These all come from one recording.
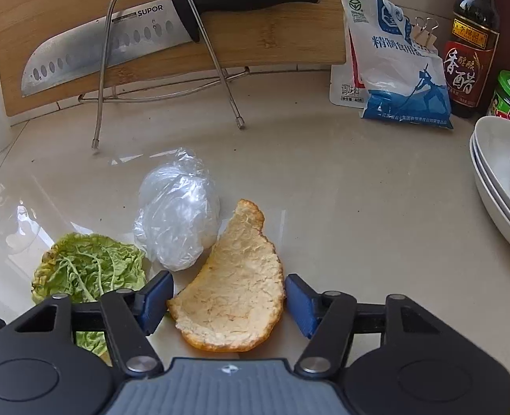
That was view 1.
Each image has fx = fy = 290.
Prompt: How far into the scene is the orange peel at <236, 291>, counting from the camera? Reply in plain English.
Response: In camera coordinates, the orange peel at <236, 291> has a depth of 13.5 centimetres.

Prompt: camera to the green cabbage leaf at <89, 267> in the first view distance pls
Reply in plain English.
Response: The depth of the green cabbage leaf at <89, 267> in the first view is 15.0 centimetres.

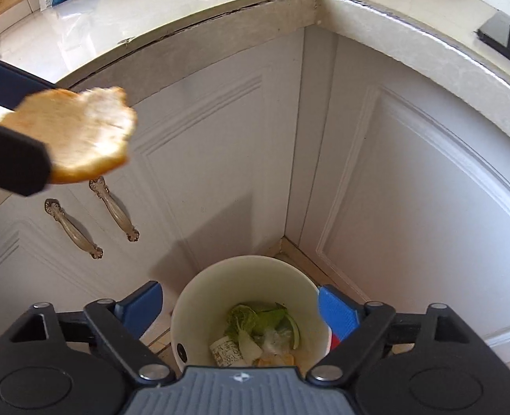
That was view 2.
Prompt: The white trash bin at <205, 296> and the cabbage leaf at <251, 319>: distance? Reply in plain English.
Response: The cabbage leaf at <251, 319> lies at a distance from the white trash bin at <205, 296> of about 16.3 centimetres.

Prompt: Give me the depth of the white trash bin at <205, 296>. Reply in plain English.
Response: The camera sees the white trash bin at <205, 296> at a depth of 49.7 centimetres.

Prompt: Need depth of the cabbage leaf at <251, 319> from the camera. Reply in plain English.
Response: The cabbage leaf at <251, 319> is at a depth of 60.7 centimetres.

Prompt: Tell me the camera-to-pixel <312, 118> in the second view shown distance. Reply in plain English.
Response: Pixel <312, 118> in the second view shown is at a depth of 49.3 centimetres.

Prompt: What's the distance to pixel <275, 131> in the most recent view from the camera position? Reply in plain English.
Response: Looking through the camera, pixel <275, 131> in the most recent view is about 49.9 centimetres away.

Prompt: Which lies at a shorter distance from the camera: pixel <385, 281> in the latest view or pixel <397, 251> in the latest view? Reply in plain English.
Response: Weighing pixel <385, 281> in the latest view against pixel <397, 251> in the latest view for camera distance, the nearer is pixel <397, 251> in the latest view.

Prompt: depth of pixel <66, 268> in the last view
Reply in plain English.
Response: The estimated depth of pixel <66, 268> in the last view from the camera is 33.5 centimetres.

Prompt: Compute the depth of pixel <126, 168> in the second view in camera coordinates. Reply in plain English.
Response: Pixel <126, 168> in the second view appears at a camera distance of 31.3 centimetres.

